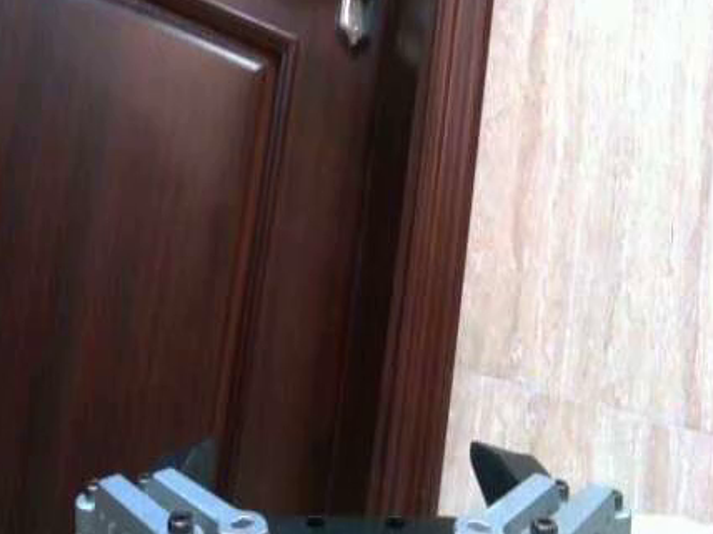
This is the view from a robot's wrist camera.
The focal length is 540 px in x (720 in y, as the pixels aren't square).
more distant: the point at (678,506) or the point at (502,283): point at (678,506)
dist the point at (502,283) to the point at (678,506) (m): 0.361
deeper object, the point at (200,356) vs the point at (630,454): point at (630,454)
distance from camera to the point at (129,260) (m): 0.582
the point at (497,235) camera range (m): 0.655
